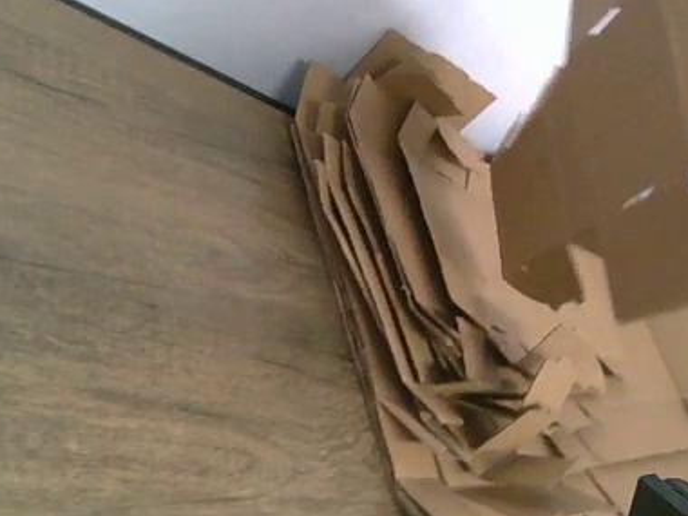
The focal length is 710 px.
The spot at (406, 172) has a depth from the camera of 65.2 centimeters.
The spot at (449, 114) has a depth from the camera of 72.9 centimeters.
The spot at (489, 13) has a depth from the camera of 66.4 centimeters.
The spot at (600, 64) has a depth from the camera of 40.7 centimeters.
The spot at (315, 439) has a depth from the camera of 45.5 centimeters.
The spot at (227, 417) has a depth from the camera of 41.0 centimeters.
